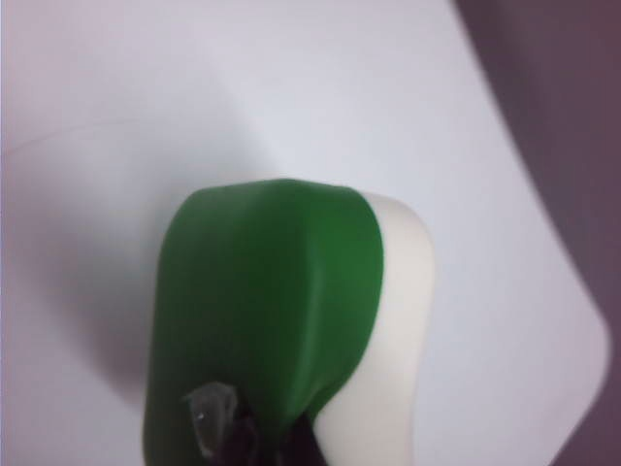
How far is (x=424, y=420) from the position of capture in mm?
265

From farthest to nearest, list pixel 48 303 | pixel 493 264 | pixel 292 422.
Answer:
pixel 493 264 → pixel 48 303 → pixel 292 422

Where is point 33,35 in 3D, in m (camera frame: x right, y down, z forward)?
(-0.095, -0.066, 0.148)

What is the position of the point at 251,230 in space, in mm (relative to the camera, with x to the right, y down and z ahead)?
(-15, 0, 100)

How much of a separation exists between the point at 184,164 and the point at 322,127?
0.217ft

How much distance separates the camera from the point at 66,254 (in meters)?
0.160

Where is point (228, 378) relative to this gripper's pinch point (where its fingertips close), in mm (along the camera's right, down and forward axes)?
(-11, -4, 4)

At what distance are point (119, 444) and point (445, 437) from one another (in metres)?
0.193

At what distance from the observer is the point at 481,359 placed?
0.284 metres

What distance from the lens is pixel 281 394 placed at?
0.086 meters

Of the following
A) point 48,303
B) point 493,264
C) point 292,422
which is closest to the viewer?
point 292,422

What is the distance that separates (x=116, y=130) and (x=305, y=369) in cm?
12.3

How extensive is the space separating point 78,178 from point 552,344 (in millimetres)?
318

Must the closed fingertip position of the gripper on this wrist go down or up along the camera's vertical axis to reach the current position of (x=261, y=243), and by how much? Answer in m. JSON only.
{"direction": "up", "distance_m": 0.035}

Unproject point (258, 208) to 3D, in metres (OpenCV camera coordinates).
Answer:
(-0.013, -0.005, 0.101)

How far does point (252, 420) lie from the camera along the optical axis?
8.7 cm

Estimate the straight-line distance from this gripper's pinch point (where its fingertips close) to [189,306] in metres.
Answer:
0.040

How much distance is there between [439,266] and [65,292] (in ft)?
0.612

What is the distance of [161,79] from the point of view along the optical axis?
6.65 inches

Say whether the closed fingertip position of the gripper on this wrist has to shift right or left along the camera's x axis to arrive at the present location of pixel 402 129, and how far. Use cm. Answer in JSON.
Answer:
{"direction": "right", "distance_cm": 5.3}

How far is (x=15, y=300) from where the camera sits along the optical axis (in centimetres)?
15.4

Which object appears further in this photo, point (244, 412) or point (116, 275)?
point (116, 275)

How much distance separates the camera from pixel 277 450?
8.0 cm

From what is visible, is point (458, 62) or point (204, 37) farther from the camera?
point (458, 62)

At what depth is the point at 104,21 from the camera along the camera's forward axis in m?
0.157

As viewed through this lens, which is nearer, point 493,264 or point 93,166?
point 93,166

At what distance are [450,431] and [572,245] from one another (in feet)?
0.522
